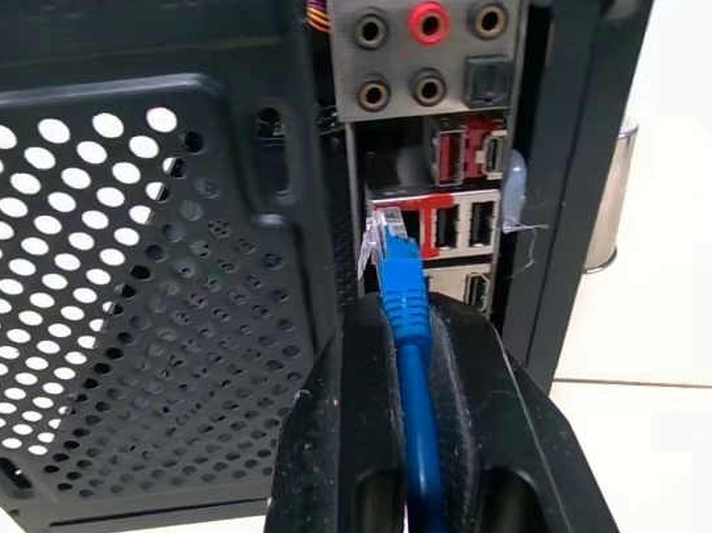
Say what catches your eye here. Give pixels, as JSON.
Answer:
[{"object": "port", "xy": [411, 225]}]

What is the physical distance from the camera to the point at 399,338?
83 mm

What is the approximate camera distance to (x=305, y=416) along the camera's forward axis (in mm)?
65

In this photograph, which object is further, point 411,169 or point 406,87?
point 411,169

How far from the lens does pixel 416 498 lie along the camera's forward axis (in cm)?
6.7

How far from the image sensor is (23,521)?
18.5 centimetres

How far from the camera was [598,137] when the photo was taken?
0.12 meters

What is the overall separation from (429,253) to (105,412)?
0.11 metres

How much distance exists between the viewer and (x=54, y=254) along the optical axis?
0.400ft

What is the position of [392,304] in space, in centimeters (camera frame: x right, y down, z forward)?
(0.6, 0.7, 9.0)

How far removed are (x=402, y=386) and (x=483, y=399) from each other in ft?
0.05

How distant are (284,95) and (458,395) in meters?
0.07

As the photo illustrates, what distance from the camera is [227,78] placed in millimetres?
101

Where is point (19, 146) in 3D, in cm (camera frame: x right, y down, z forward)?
(-6.9, -2.5, 10.5)

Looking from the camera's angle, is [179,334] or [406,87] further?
[179,334]

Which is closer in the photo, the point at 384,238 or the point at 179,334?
the point at 384,238

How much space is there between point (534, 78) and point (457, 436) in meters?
0.09

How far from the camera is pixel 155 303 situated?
0.444 feet
